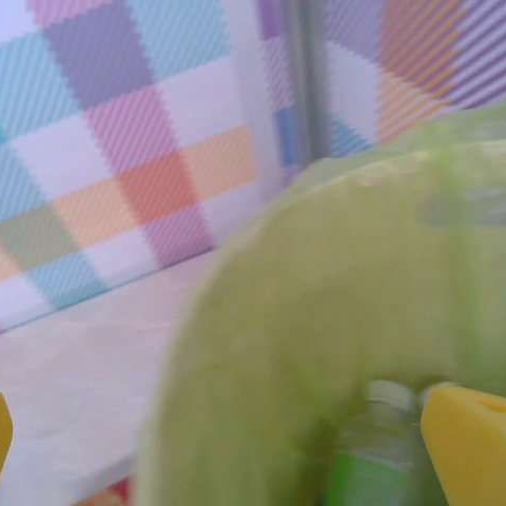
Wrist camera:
What is the forward (approach-axis) distance from the jaw tips to the green label? Tell me briefly.
10.2 centimeters forward.
Which side of the fingers is the green label on, and how far over? Tell me briefly.
Something like 9.5 centimeters to the right.
Which vertical adjustment, up or down in the camera picture, aims the jaws straight at the green label? Tell me briefly.
Looks like down.
